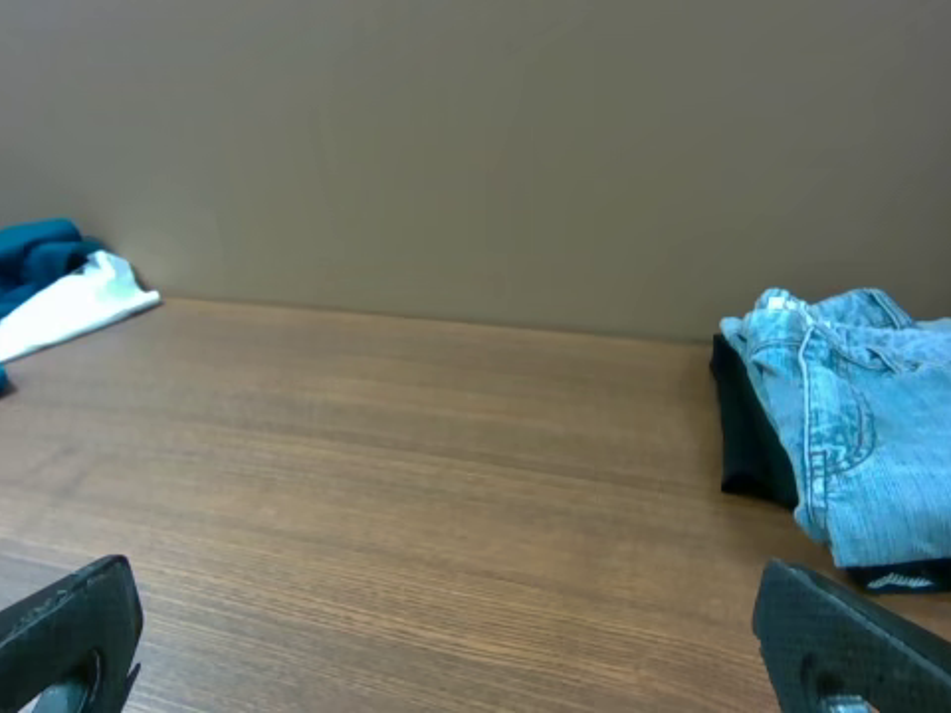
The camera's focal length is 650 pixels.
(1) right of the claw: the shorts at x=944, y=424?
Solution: yes
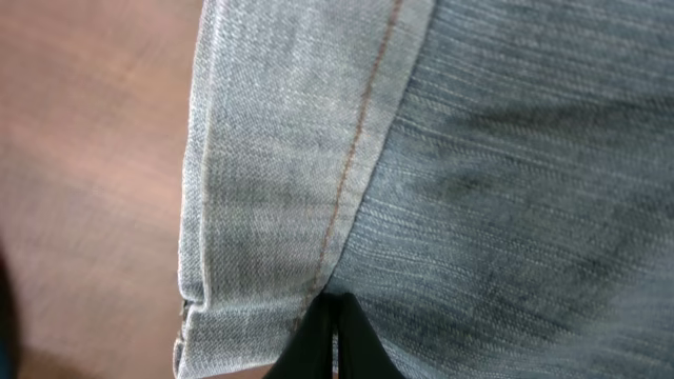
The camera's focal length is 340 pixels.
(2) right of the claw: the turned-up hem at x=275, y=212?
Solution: no
